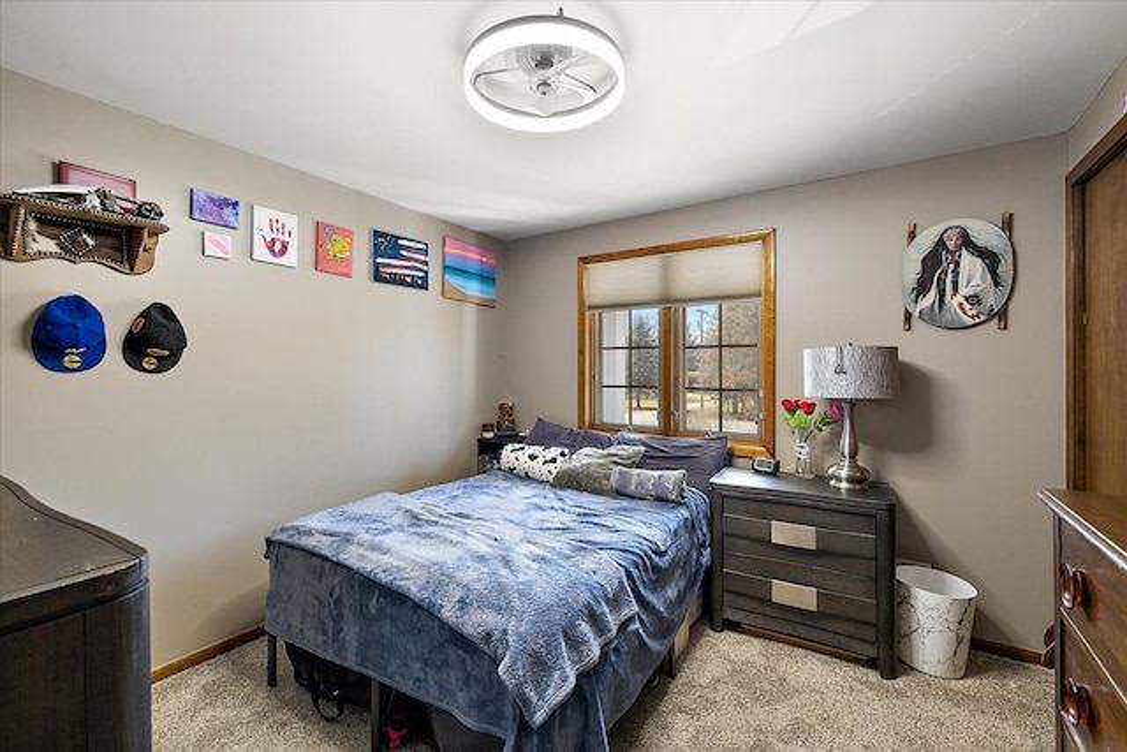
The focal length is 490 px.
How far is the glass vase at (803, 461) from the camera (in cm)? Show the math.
Edges: (804, 440), (804, 478)
True size ≈ 22.1 cm
Size in the image = 478 - 440 = 38 px
Depth = focal length * true size / size in the image = 490 * 22.1 / 38 = 285.0 cm
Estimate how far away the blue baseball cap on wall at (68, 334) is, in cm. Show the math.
Edges: (68, 294), (68, 373)
True size ≈ 31.6 cm
Size in the image = 373 - 294 = 79 px
Depth = focal length * true size / size in the image = 490 * 31.6 / 79 = 196.0 cm
